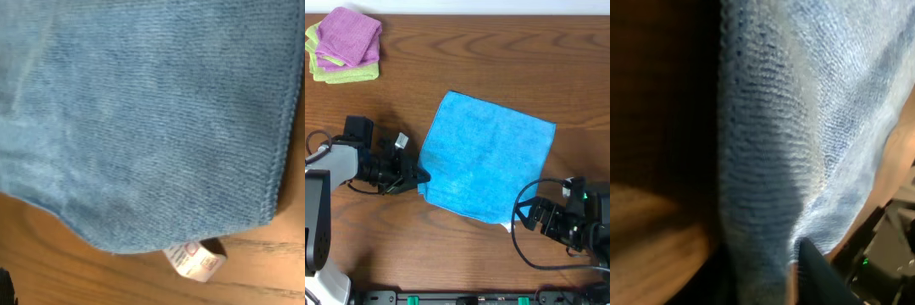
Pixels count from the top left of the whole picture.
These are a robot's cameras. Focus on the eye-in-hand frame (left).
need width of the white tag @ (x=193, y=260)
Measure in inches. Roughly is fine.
I'd say 1 inch.
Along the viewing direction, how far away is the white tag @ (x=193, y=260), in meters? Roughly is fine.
About 0.16 meters.
